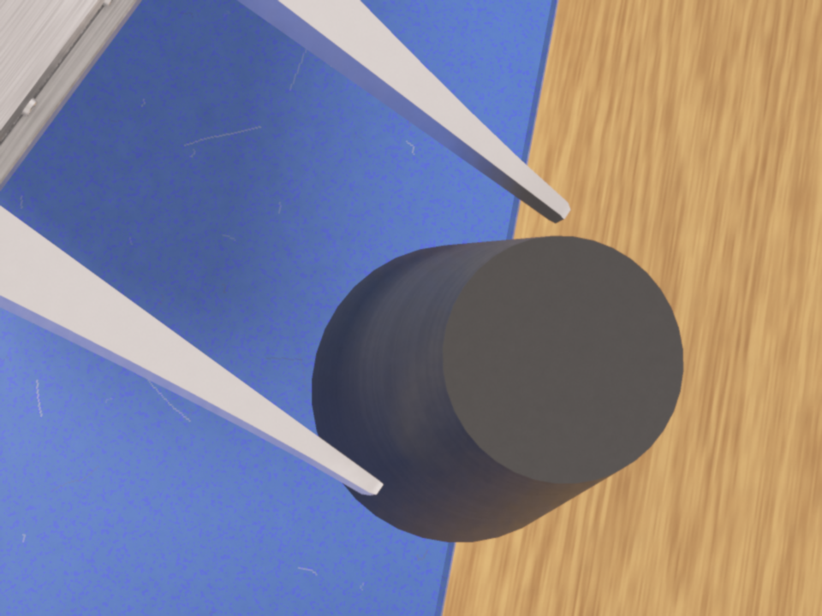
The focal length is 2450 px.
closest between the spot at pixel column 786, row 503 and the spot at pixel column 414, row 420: spot at pixel column 414, row 420
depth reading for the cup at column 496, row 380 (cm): 57
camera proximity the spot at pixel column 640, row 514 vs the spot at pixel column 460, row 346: spot at pixel column 460, row 346
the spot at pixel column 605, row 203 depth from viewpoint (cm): 195
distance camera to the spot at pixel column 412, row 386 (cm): 59
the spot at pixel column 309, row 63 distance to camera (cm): 91
